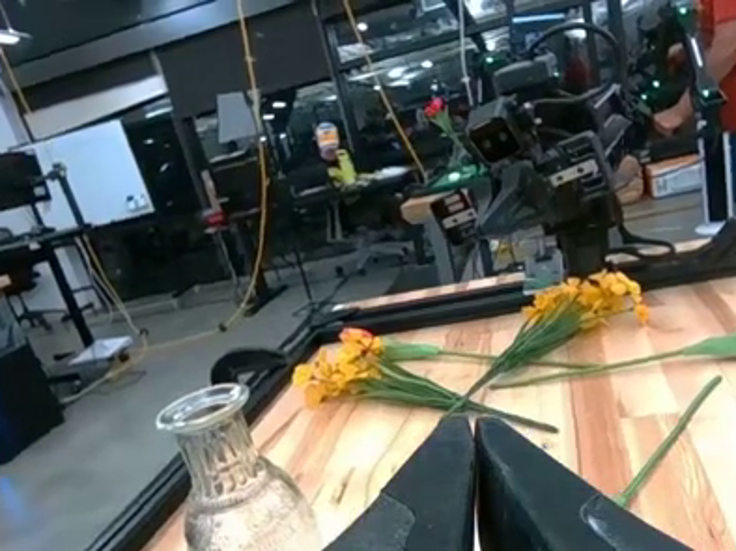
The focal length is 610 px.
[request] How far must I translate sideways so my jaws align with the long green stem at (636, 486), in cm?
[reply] 13 centimeters right.
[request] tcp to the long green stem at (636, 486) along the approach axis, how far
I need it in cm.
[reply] 24 centimeters.
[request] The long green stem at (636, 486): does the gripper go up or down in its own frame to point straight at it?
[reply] Down.
